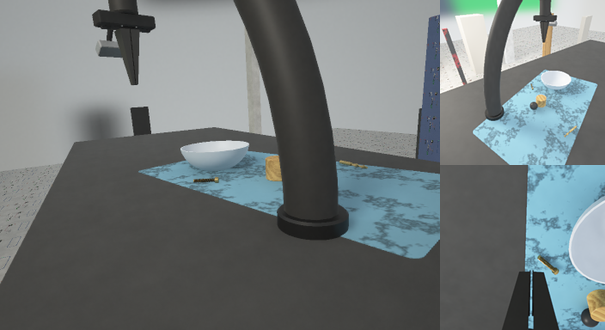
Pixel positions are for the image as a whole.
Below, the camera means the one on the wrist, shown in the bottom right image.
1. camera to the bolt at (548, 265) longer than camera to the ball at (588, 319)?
no
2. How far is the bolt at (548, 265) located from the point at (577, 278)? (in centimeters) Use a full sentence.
Going straight from the bolt at (548, 265) to the point at (577, 278) covers 7.4 centimeters.
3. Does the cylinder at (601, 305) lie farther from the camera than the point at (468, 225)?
yes
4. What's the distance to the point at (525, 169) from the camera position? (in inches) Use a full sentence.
The point at (525, 169) sits 11.9 inches from the camera.
